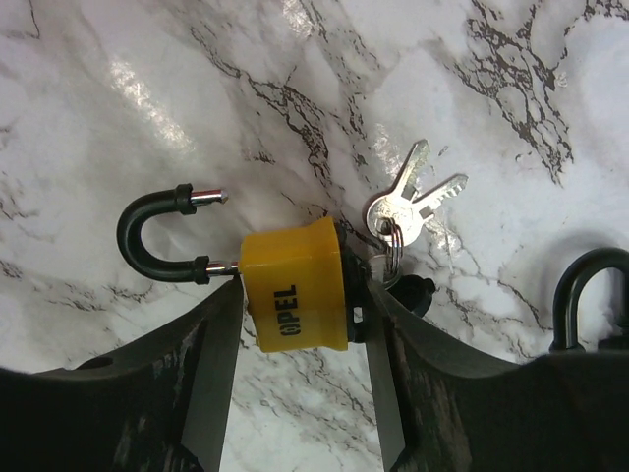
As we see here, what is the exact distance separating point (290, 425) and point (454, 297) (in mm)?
105

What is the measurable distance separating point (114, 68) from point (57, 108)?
2.6 cm

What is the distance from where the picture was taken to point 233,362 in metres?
0.124

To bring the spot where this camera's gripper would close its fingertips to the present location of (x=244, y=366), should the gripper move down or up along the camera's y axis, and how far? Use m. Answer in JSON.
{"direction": "down", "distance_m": 0.041}

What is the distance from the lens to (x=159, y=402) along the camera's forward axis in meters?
0.068

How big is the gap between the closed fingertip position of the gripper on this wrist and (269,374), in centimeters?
5.9

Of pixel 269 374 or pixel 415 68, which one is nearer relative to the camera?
pixel 415 68

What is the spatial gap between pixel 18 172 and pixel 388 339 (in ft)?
0.487

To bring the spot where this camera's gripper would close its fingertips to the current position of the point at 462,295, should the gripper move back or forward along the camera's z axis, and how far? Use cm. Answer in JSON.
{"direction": "forward", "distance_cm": 1.9}

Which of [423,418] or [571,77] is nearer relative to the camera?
[423,418]

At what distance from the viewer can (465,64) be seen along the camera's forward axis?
0.132 meters

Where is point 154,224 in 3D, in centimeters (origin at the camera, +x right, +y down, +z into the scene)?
(-6.5, -0.5, 15.3)

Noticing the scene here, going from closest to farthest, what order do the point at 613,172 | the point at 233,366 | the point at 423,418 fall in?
the point at 423,418, the point at 233,366, the point at 613,172

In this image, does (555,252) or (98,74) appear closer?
(98,74)

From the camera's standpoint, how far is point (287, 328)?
13.9cm

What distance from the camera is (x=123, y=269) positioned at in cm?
16.0

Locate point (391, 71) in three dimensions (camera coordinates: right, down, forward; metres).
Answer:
(0.026, -0.058, 0.133)

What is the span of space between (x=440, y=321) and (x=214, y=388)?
0.109m

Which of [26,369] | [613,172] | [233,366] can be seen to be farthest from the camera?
[26,369]

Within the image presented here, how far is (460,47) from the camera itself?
13.0cm

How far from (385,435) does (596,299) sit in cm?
13.2

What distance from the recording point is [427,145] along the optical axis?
0.468 feet

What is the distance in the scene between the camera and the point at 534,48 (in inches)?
5.14

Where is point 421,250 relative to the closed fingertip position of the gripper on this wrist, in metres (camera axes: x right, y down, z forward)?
(0.049, -0.015, 0.010)

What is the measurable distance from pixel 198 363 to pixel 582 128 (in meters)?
0.153

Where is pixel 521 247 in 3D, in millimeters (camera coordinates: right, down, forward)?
(85, 4, 160)

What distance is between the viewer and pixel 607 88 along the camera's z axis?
0.136m
